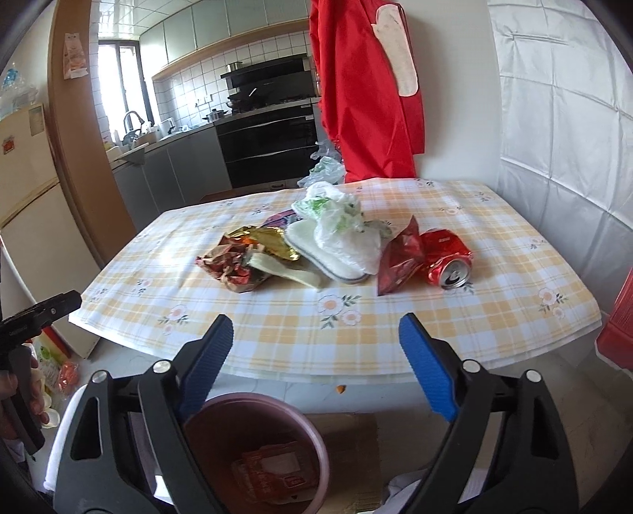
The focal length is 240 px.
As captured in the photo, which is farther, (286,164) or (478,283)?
(286,164)

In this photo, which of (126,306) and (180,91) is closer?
(126,306)

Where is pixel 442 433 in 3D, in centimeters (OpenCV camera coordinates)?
(35.6, 51.4, 48.2)

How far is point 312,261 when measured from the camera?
0.360 meters

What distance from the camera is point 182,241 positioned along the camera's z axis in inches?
23.11

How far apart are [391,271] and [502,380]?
0.250m

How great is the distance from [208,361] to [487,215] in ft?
1.995

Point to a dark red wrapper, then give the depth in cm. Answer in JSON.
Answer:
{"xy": [400, 261], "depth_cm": 30.9}

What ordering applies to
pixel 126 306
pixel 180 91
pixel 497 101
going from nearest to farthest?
pixel 126 306 < pixel 497 101 < pixel 180 91

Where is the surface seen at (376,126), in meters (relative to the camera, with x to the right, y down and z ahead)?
(0.163, -0.350, 0.593)

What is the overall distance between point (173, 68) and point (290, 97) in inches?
56.83

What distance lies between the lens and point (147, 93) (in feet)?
6.114

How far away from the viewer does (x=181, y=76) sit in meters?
1.957

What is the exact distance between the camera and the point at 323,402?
652mm

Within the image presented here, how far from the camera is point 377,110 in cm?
56.3

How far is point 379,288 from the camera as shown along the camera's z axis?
1.090 ft

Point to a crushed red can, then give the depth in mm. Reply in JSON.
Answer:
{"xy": [447, 261], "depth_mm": 303}

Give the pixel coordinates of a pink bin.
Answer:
(257, 451)

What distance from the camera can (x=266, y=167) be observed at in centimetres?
210.2

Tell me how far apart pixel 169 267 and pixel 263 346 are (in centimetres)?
34.5
